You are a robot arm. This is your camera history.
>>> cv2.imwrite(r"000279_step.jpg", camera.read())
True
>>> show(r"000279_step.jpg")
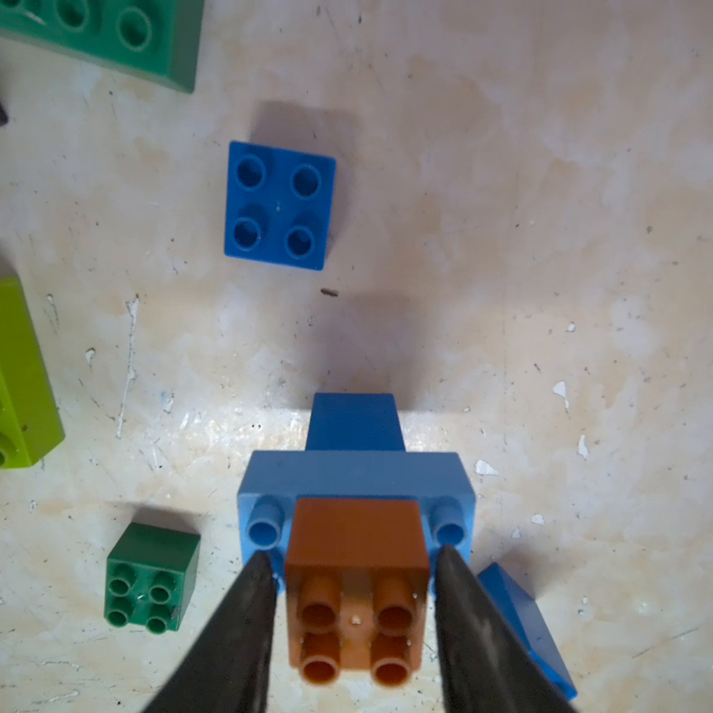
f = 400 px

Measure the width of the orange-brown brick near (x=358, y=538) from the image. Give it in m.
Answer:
0.029 m
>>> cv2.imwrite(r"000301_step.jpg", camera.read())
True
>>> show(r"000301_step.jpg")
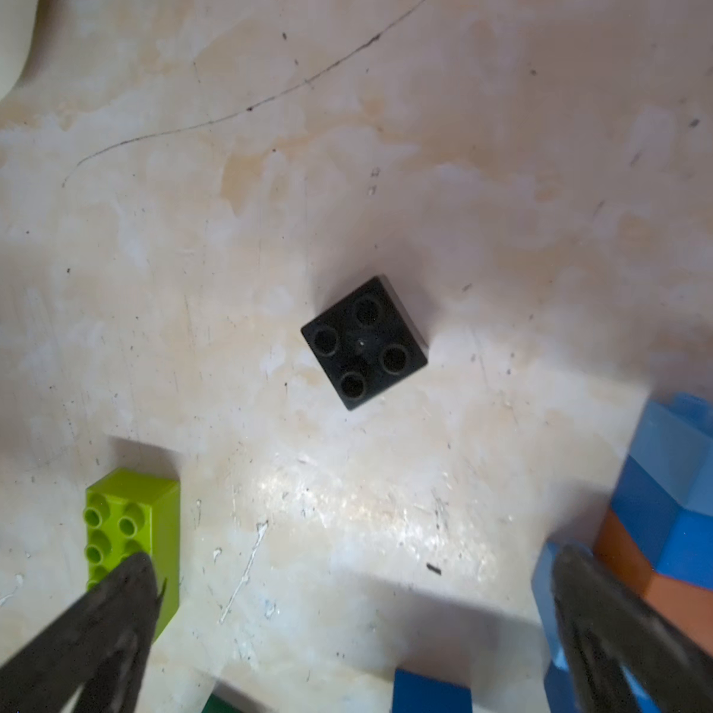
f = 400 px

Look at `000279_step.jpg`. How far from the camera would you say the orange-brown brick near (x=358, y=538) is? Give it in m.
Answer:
0.090 m
